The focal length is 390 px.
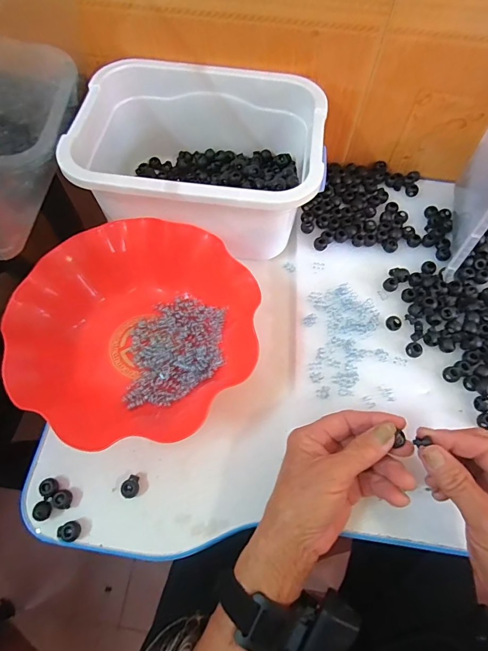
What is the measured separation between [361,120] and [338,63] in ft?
0.25

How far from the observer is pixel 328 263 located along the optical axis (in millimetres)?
444

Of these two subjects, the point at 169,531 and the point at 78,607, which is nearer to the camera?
the point at 169,531

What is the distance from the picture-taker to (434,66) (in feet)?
1.33

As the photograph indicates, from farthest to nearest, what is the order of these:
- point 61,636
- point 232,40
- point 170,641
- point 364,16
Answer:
point 61,636
point 232,40
point 364,16
point 170,641

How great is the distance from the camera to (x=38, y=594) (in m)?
0.85

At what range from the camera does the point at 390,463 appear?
31.2 centimetres

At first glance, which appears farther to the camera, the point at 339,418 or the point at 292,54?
the point at 292,54

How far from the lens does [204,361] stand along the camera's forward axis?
379 mm

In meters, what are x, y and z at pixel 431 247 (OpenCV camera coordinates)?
(0.221, -0.092, 0.456)

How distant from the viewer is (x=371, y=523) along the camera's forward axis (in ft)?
1.11

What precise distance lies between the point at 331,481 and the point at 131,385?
0.21 metres

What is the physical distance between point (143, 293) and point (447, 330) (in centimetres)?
32.8

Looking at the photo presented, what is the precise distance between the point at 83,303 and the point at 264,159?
0.28 metres

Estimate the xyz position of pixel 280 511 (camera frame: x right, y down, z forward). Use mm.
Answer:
(28, 141, 292)

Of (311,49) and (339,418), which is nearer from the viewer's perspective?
(339,418)

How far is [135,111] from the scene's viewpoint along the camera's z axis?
46.7 cm

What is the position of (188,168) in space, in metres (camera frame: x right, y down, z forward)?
(-0.072, -0.205, 0.504)

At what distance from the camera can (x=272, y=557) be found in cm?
28.4

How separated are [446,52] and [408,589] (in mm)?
600

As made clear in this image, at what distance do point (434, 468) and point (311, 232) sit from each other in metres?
0.28

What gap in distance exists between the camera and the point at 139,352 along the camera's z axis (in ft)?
1.31

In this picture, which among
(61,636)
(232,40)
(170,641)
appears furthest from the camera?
(61,636)
